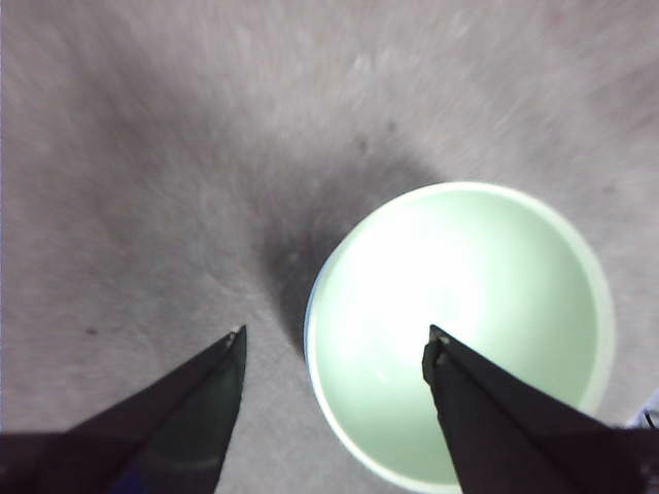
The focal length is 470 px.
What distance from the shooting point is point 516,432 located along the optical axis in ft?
0.267

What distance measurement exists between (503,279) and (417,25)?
18.5 cm

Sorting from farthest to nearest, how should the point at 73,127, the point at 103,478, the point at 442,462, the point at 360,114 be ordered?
the point at 360,114, the point at 73,127, the point at 442,462, the point at 103,478

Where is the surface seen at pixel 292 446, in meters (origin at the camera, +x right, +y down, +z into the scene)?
(-0.025, 0.113, 0.268)

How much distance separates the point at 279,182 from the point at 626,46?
0.292m

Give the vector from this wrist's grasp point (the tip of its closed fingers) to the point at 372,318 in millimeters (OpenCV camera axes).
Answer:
(21, 15, 143)

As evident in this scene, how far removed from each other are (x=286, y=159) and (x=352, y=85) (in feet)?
0.222

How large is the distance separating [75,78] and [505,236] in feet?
0.850

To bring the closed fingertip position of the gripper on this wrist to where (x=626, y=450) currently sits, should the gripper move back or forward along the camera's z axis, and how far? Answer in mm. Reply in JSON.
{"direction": "back", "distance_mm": 77}

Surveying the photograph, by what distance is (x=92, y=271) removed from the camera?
0.257m

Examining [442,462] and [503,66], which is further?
[503,66]

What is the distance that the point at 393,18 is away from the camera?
320 millimetres

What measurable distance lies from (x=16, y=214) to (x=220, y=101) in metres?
0.129

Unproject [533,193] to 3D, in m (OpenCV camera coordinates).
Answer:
(0.136, -0.037, 0.325)

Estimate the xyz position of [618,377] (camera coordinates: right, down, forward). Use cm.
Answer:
(19.0, 8.8, 31.8)

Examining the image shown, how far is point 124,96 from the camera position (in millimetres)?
275

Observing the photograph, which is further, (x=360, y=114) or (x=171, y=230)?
(x=360, y=114)

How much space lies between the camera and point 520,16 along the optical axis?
1.124ft

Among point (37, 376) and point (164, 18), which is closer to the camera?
point (37, 376)

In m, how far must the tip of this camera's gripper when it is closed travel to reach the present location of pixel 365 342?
0.142

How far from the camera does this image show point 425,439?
24.3 centimetres

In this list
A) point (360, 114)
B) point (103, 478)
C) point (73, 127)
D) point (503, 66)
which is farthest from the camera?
point (503, 66)

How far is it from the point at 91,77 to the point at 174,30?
0.057 meters

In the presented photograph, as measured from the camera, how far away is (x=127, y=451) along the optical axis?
0.232 ft

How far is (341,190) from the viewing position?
0.296m

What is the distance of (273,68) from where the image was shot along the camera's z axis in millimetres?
297

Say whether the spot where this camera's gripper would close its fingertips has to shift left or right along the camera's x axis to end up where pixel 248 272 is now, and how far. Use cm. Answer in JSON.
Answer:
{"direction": "left", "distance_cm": 5.2}
